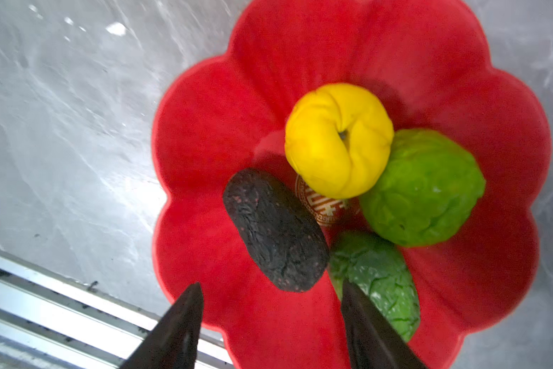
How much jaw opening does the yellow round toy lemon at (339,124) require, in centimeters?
5.9cm
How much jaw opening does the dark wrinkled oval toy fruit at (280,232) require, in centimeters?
4.4cm
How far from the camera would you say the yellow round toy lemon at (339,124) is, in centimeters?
12.9cm
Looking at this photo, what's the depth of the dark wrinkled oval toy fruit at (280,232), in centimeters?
14.5cm
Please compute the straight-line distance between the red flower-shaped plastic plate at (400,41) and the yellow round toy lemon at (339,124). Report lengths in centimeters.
8.1cm
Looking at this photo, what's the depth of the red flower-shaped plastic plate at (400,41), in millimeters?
159mm
